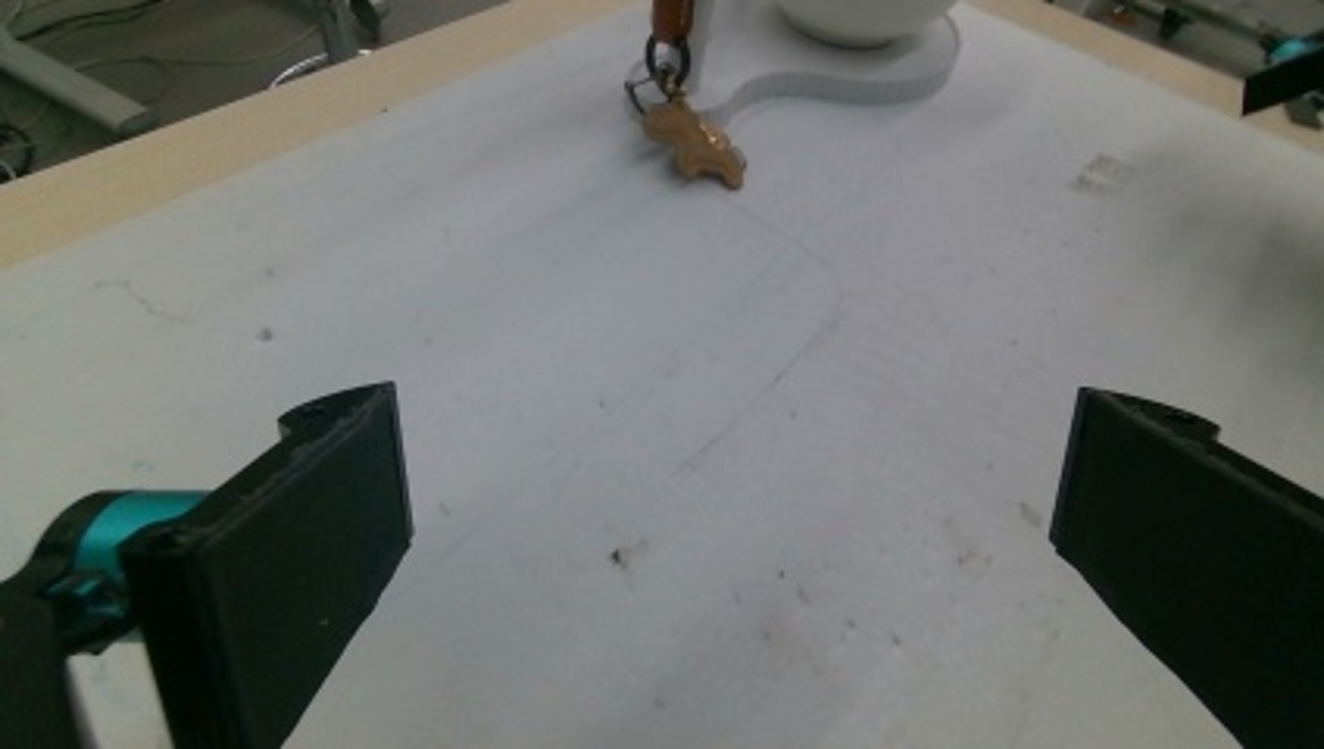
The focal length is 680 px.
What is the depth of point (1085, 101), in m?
0.426
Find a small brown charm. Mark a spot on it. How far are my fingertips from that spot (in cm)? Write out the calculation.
Where the fingertips would meet: pixel (719, 419), depth ≈ 11.4 cm
Small brown charm: pixel (704, 151), depth ≈ 32.6 cm
Forward = object depth - fingertip depth = 32.6 - 11.4 = 21.2 cm
Right of the fingertips ≈ 1.0 cm
Down from the fingertips ≈ -11.5 cm
Distance = √(forward² + right² + down²) = √(21.2² + 1.0² + (-11.5)²) = 24.1 cm
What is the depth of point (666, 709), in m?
0.186
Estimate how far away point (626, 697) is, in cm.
18.7
